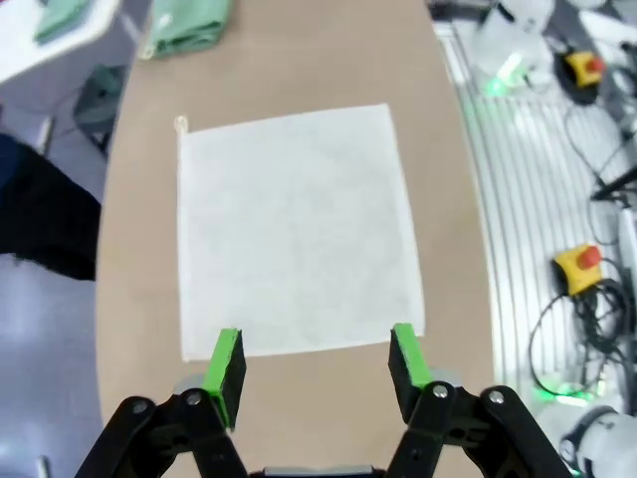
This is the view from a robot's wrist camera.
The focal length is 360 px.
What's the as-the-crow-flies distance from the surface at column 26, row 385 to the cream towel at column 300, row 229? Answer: 188 centimetres
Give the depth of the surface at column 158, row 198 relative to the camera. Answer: 53 centimetres
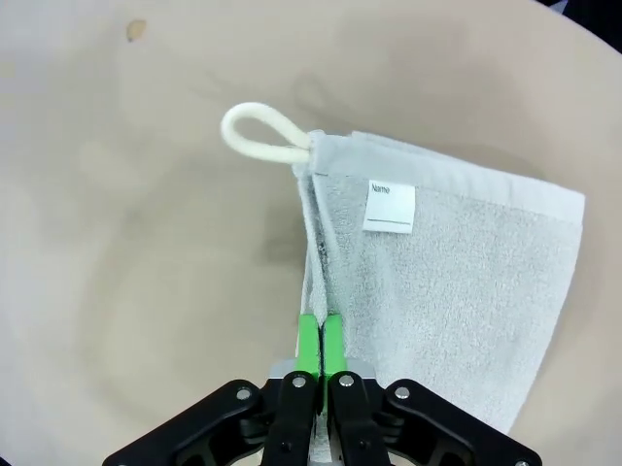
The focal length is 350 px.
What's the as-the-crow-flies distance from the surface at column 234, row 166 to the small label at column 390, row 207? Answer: 9 centimetres
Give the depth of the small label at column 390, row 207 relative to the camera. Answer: 17 centimetres
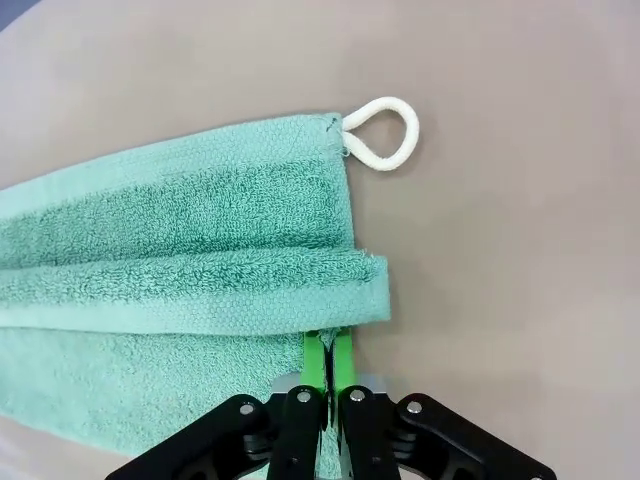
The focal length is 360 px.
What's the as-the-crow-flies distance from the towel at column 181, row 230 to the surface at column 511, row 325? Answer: 15 centimetres
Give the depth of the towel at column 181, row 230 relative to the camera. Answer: 15 centimetres
